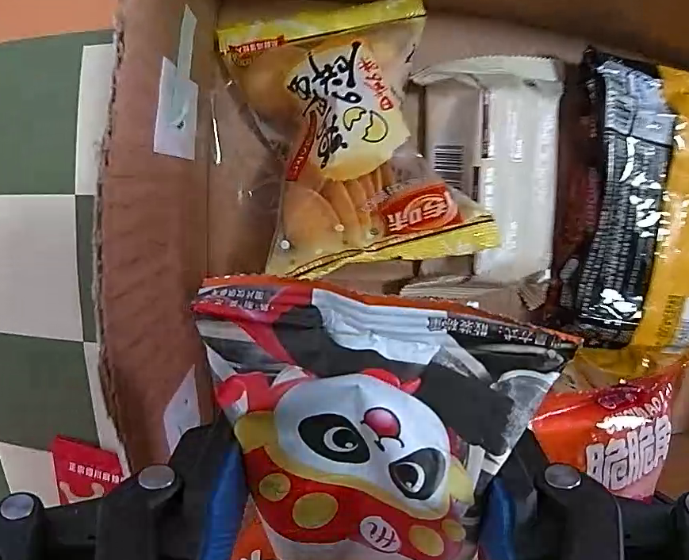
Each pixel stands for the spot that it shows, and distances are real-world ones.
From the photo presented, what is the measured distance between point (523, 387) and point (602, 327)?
0.156m

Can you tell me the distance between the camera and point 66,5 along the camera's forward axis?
0.615 ft

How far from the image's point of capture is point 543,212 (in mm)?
197

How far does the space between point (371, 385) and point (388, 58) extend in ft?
0.494

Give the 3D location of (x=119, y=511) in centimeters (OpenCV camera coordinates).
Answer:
(-3.5, 3.7, 6.5)

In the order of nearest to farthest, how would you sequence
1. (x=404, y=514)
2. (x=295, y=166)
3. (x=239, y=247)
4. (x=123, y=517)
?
(x=123, y=517) < (x=404, y=514) < (x=295, y=166) < (x=239, y=247)

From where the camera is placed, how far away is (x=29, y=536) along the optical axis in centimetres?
5.7

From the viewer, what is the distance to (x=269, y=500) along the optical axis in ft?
0.296

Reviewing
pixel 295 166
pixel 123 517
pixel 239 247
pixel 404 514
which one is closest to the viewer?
pixel 123 517

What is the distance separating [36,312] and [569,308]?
0.268m

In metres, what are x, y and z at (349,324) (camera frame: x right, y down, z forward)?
(0.001, 0.007, 0.082)

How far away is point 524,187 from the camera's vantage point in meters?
0.191

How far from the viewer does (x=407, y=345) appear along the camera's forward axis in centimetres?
8.1

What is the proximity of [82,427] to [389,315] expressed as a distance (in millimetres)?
235

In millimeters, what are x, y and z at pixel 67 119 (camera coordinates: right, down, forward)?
(-135, -76, 202)

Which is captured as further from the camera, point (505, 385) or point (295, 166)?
point (295, 166)

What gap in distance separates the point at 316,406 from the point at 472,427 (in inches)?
1.07

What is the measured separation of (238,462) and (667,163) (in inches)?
8.67

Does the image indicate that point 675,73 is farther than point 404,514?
Yes

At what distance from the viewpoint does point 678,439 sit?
0.863 ft

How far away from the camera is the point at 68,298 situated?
222 millimetres

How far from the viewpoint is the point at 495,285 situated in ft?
0.704

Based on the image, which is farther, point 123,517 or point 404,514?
point 404,514
